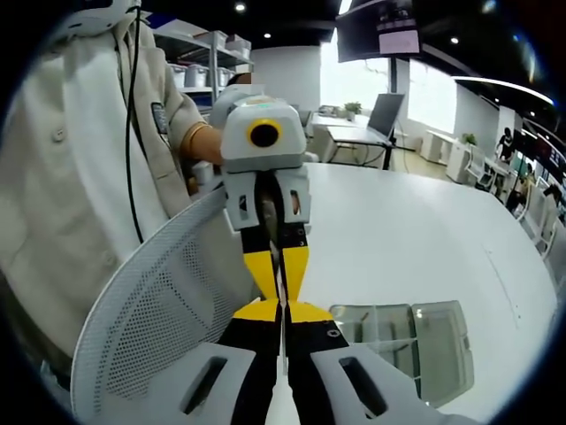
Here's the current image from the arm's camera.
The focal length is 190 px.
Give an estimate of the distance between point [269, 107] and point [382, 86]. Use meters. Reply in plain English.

Point [269, 107] and point [382, 86] are 4.937 m apart.

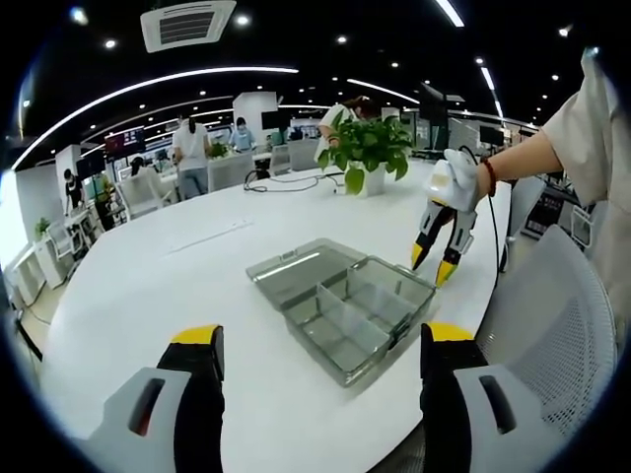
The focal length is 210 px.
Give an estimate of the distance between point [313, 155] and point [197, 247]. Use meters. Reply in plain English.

Point [313, 155] and point [197, 247] are 2.144 m apart.

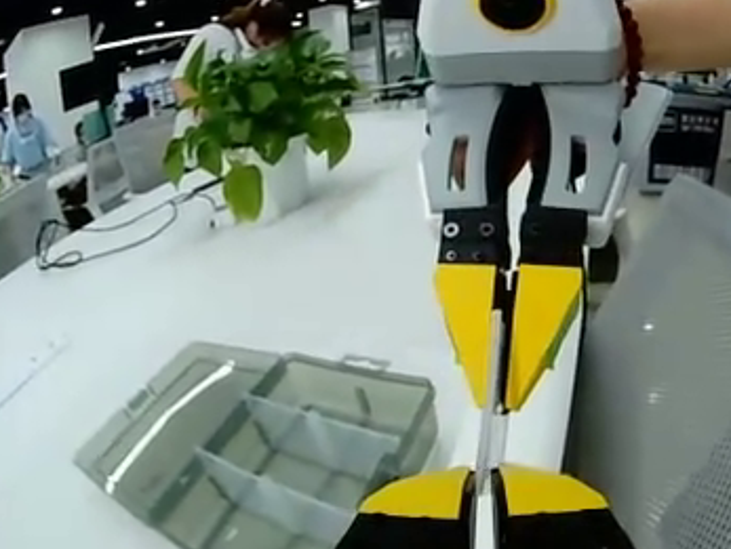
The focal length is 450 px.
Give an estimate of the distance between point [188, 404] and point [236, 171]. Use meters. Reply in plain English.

Point [188, 404] and point [236, 171] are 0.447 m apart.

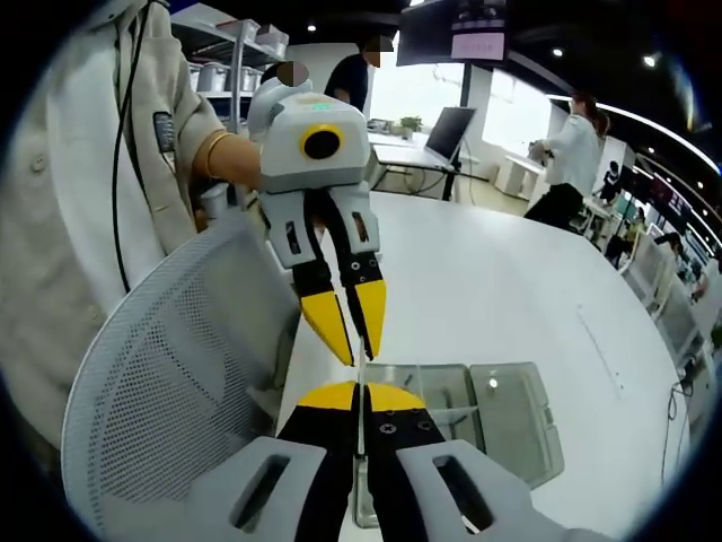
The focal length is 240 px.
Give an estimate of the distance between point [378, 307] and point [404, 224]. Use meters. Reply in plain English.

Point [378, 307] and point [404, 224] are 0.464 m apart.

